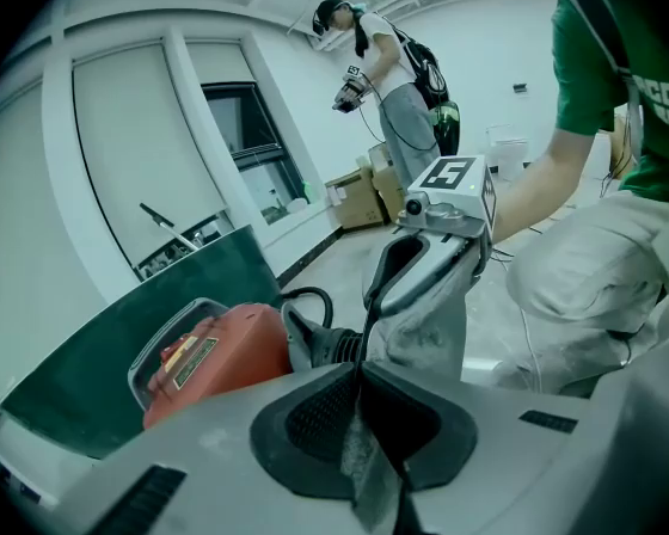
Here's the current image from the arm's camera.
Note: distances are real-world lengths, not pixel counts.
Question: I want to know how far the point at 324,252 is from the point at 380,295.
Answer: 156.4 centimeters

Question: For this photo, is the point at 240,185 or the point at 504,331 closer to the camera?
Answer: the point at 504,331

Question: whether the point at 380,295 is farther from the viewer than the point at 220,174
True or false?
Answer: false

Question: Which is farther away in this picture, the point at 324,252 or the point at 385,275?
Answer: the point at 324,252

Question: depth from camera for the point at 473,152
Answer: 178.7 centimeters

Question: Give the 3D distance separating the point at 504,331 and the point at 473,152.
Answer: 261.4 centimeters

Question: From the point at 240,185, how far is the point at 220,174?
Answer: 17.9 centimeters

